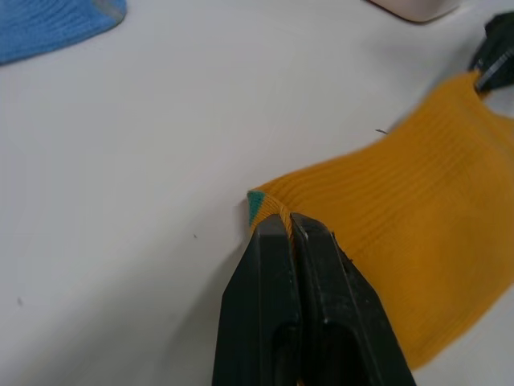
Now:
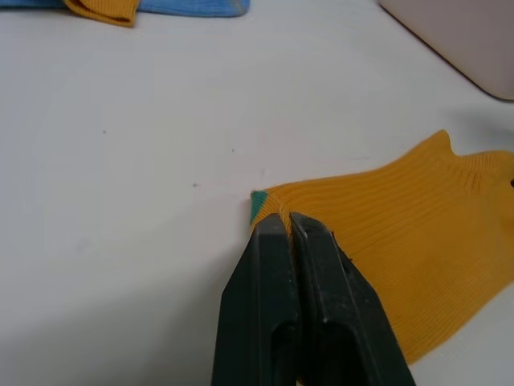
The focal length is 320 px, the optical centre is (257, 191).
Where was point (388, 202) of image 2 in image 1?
[392, 238]
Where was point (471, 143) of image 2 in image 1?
[421, 96]
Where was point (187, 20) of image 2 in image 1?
[56, 57]
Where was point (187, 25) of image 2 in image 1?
[59, 65]
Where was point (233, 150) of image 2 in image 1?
[196, 245]
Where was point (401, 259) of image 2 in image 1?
[433, 310]
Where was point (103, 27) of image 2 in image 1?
out of view
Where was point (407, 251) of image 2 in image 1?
[434, 295]
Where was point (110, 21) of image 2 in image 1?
out of view
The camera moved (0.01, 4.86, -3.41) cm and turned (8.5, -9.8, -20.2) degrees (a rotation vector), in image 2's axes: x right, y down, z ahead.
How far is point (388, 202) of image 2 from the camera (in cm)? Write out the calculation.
Match in image 1: (392, 238)
Lens distortion: small
Without the rotation = (392, 238) rotated by (-8.5, 9.8, 20.2) degrees = (431, 355)
Parallax in y = 355 − 202 = 153 px
Pixels from centre = 355 − 191 = 164 px
Depth = (focal length × move down − pixels from centre × move ahead) ÷ parallax = (320 × 4.86 − 164 × (-3.41)) ÷ 153 = (1555.2 − (-559.24)) ÷ 153 = 2114.44 ÷ 153 = 13.8 cm
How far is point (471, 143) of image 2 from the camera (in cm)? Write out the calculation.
Match in image 1: (421, 96)
Lens distortion: small
Without the rotation = (421, 96) rotated by (-8.5, 9.8, 20.2) degrees = (510, 215)
Parallax in y = 215 − 143 = 72 px
Pixels from centre = 215 − 191 = 24 px
Depth = (focal length × move down − pixels from centre × move ahead) ÷ parallax = (320 × 4.86 − 24 × (-3.41)) ÷ 72 = (1555.2 − (-81.84)) ÷ 72 = 1637.04 ÷ 72 = 22.7 cm
